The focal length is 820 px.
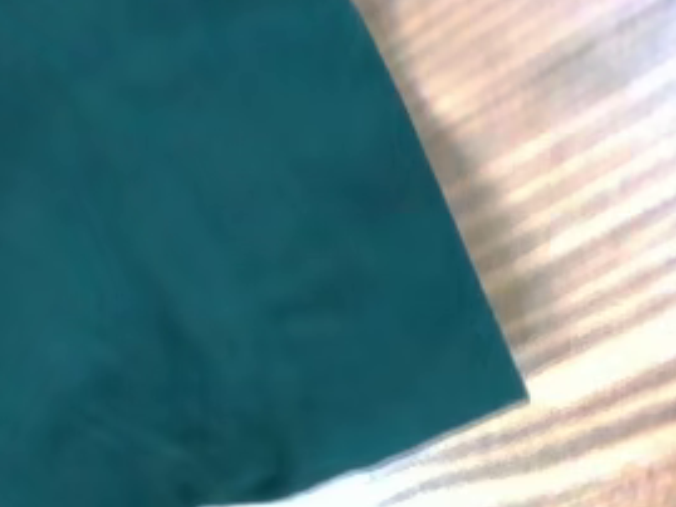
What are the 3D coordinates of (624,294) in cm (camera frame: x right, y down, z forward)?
(6.7, 1.0, 20.6)

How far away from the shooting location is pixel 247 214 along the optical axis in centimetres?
19.3

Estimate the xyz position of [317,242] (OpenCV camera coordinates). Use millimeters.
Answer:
(-5, -3, 197)

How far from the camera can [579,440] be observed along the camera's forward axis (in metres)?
0.224

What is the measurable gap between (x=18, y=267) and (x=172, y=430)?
0.061 metres

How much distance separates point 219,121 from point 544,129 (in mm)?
72

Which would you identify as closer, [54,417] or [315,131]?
[315,131]

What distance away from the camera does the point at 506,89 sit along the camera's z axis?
18.3 centimetres

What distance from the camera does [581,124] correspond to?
0.615 feet

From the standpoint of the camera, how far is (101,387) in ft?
0.700

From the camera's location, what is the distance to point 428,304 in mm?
206

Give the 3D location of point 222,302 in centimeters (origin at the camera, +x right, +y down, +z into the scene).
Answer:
(-2.9, 1.2, 20.3)

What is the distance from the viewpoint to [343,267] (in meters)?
0.200

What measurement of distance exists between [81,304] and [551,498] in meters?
0.138

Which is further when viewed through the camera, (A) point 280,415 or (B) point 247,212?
(A) point 280,415

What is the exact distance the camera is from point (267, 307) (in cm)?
20.4

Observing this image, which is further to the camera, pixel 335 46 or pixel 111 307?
pixel 111 307

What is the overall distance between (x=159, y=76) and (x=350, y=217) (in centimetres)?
5.5

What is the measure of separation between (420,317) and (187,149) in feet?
0.233

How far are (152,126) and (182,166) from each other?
12mm

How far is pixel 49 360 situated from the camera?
0.209 m
